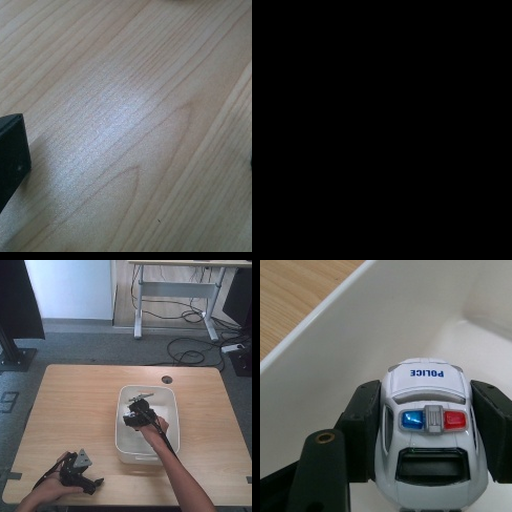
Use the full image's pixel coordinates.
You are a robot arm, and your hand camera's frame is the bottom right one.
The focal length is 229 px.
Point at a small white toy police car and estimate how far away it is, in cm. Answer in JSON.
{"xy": [430, 428], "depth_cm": 7.5}
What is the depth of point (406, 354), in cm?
14.8
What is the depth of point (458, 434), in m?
0.077
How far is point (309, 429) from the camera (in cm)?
10.1
